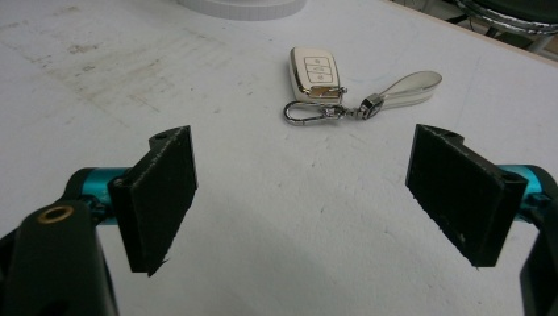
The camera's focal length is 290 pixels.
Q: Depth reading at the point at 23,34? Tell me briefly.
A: Close to 0.240 m.
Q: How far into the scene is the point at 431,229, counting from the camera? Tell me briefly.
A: Maybe 0.165 m.
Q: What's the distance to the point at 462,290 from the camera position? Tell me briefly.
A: 0.144 m or so.
